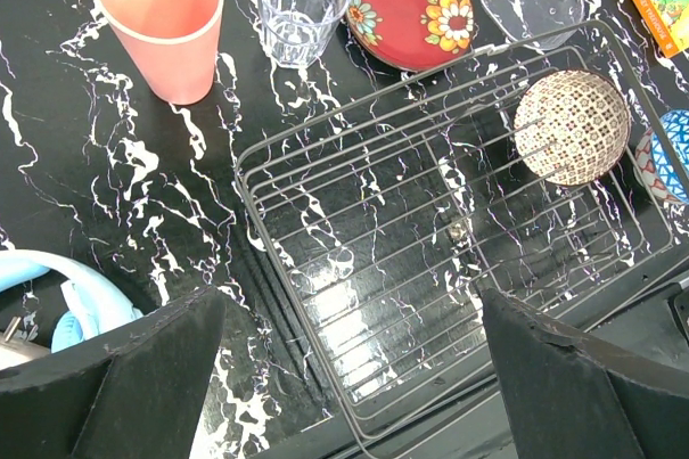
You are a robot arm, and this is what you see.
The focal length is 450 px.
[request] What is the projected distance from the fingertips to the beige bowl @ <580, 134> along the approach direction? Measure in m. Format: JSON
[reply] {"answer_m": 0.280}
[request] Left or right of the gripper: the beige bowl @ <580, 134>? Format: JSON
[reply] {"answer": "right"}
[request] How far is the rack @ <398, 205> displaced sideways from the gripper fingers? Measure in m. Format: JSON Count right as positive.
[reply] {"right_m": 0.040}
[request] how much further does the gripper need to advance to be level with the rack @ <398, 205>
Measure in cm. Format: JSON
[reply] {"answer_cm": 24.8}
